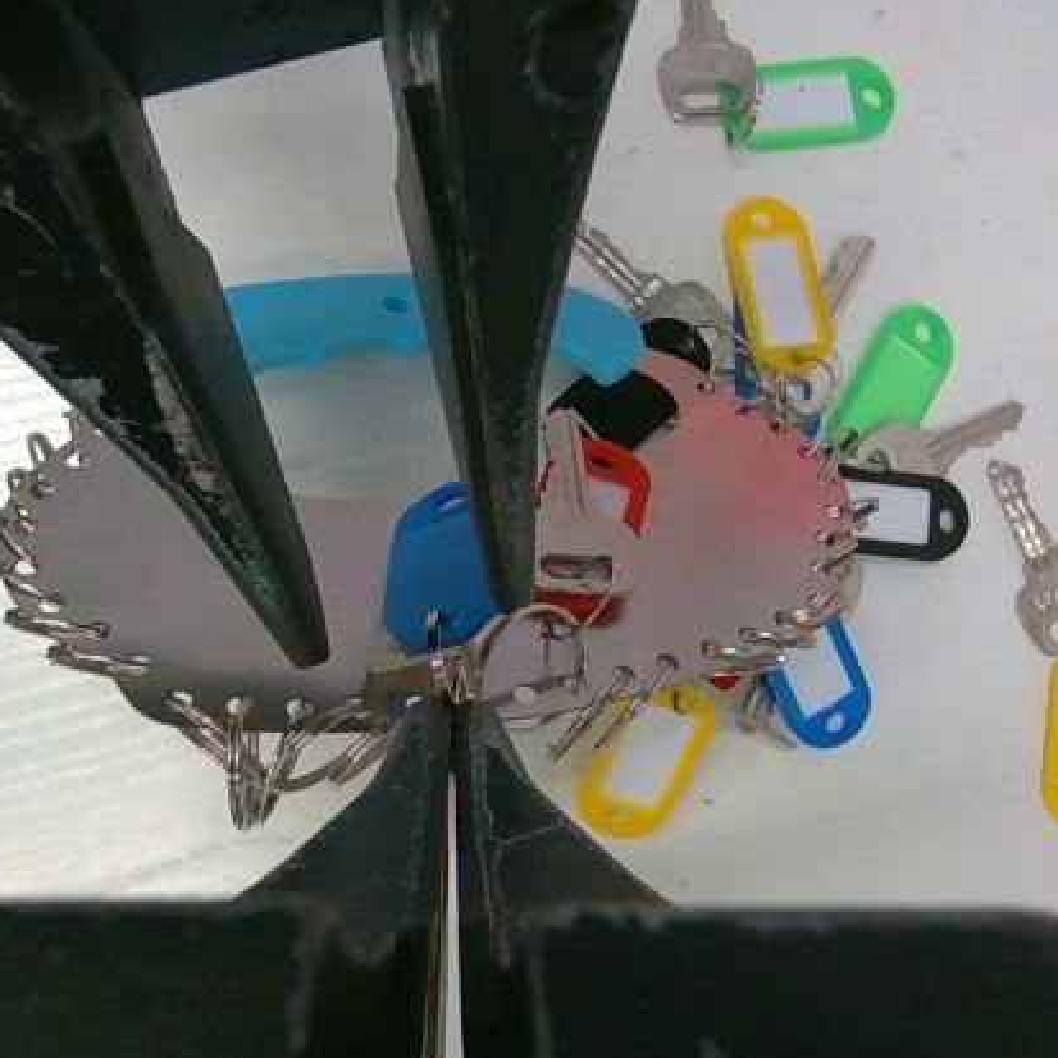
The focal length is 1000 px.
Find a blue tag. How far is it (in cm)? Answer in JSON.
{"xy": [436, 572], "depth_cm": 16.0}
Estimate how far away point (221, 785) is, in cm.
23.2
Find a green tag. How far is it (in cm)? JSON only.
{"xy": [818, 103], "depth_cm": 26.1}
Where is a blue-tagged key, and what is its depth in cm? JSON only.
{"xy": [823, 695], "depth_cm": 25.0}
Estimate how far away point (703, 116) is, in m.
0.256
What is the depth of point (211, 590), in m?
0.168
